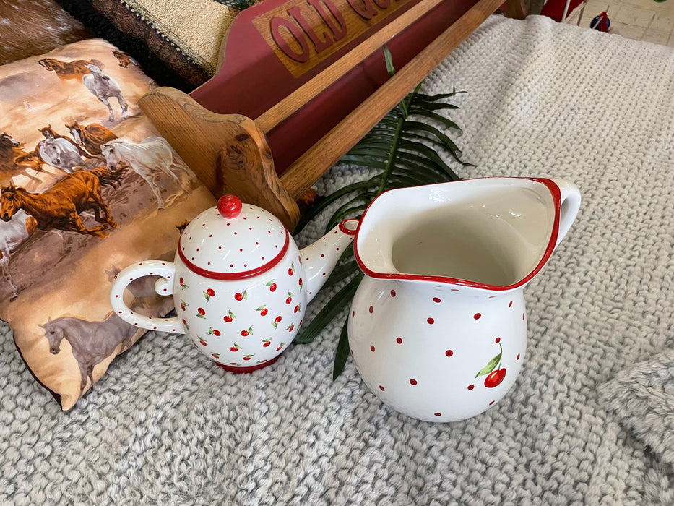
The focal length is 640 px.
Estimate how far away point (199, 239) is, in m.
0.566
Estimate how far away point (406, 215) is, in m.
0.550
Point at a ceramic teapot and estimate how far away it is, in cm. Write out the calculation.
Location: (238, 284)
Edge pixels: (118, 314), (352, 238)
Size in pixels = √((352 − 118)² + (314 − 238)²) = 246 px
Actual size ≈ 22.5 cm
Distance from the camera = focal length × actual size ÷ size in pixels = 640 × 22.5 ÷ 246 = 58.5 cm
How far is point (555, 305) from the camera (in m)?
0.677
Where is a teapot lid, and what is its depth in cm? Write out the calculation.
Location: (232, 240)
Edge pixels: (178, 247), (289, 234)
Size in pixels = √((289 − 178)² + (247 − 234)²) = 112 px
Actual size ≈ 9.9 cm
Distance from the camera = focal length × actual size ÷ size in pixels = 640 × 9.9 ÷ 112 = 56.6 cm
